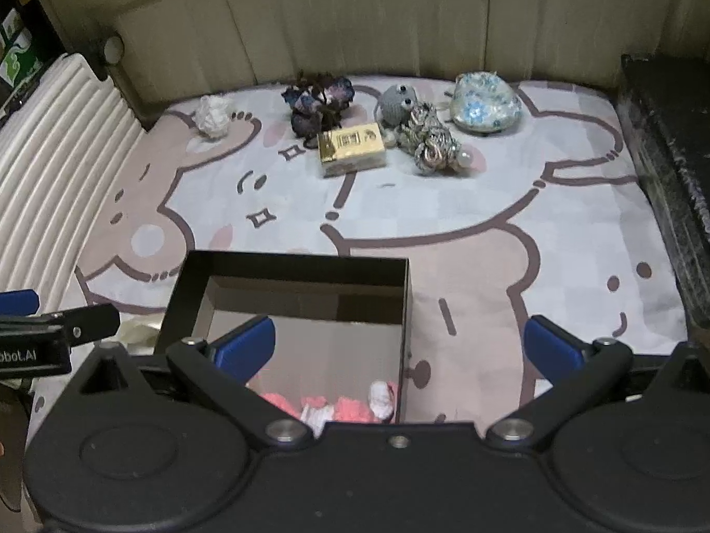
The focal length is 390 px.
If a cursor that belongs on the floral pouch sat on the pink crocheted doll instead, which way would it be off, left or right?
left
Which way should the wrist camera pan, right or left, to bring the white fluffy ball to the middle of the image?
left
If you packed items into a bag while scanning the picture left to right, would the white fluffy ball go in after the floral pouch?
no
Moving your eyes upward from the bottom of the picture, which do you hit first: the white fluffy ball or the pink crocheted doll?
the pink crocheted doll
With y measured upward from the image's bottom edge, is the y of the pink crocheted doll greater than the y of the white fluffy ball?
no
